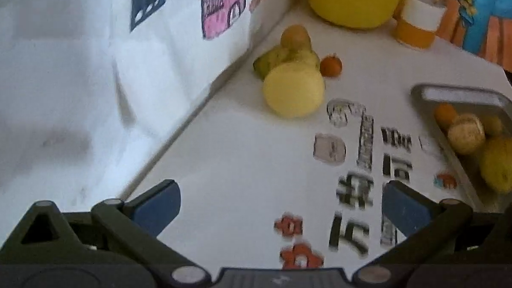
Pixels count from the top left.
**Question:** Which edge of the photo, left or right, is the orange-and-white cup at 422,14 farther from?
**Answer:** left

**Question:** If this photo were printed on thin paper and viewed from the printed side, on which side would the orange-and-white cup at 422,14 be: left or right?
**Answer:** right

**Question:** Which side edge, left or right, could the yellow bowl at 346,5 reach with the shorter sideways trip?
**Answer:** right

